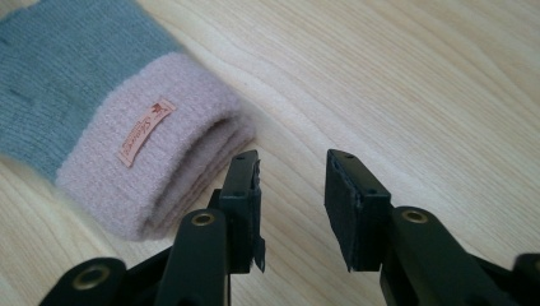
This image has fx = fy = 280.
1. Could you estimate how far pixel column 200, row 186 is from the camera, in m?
Approx. 0.144 m.
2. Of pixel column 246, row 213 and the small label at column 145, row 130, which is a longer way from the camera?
The small label at column 145, row 130.
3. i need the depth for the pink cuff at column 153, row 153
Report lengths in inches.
Approx. 4.5 in.
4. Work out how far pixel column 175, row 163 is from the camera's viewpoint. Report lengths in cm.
Approx. 11.3 cm.
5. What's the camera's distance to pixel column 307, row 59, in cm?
Approx. 17.1 cm.
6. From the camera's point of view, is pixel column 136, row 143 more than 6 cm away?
Yes.
